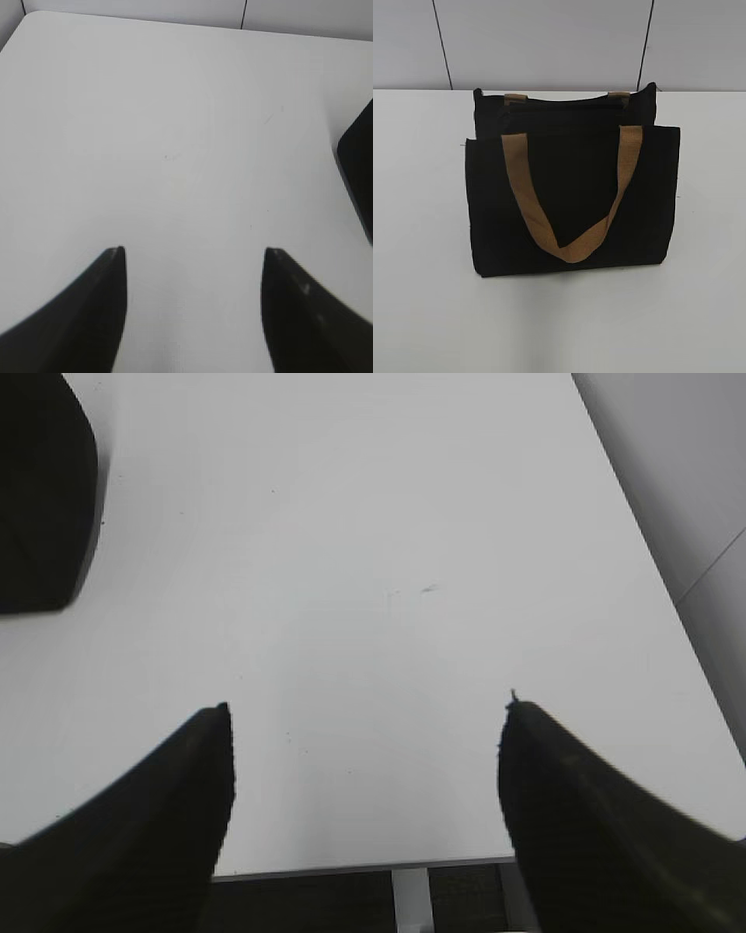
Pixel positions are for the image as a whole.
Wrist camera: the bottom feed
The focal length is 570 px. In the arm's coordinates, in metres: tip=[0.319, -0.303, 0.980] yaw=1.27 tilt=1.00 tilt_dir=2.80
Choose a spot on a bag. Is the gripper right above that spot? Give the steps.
Bag: at (42, 490)
Spot straight below the gripper: (339, 899)
Error right in the image ≈ -0.181 m
Error up in the image ≈ 0.214 m
Image right, in the arm's axes = (cos(yaw), sin(yaw)) = (cos(1.27), sin(1.27)) = (0.296, 0.955)
Image up, in the arm's axes = (-sin(yaw), cos(yaw)) = (-0.955, 0.296)
Move = error right × image right + error up × image up = -0.181 × (0.296, 0.955) + 0.214 × (-0.955, 0.296) = (-0.258, -0.110) m
Goal = tip + move = (0.319, -0.303) + (-0.258, -0.110) = (0.061, -0.413) m
Length of the move = √((-0.258)² + (-0.110)²) = 0.280 m
Lined up (within 0.02 m)? 0.280 ≥ 0.02, so no
